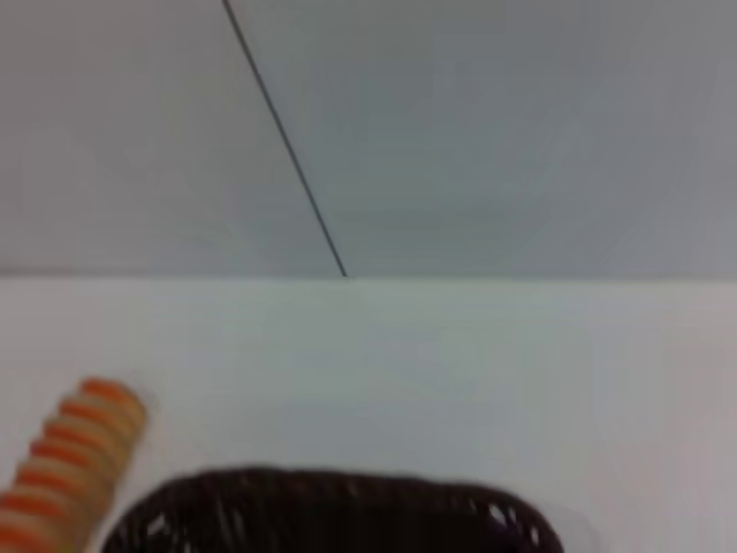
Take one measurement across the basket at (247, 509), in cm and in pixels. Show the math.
Physical size ≈ 17.3 cm
Edge pixels: (131, 510), (536, 510)
Apparent size = 536 − 131 = 405 px
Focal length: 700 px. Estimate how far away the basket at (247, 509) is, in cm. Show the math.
Distance = focal length × physical size / apparent size = 700 × 17.3 / 405 = 29.9 cm
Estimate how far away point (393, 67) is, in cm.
34.7
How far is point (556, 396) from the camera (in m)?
0.404
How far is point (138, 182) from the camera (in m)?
0.469
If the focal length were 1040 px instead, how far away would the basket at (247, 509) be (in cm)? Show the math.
Distance = focal length × physical size / apparent size = 1040 × 17.3 / 405 = 44.4 cm
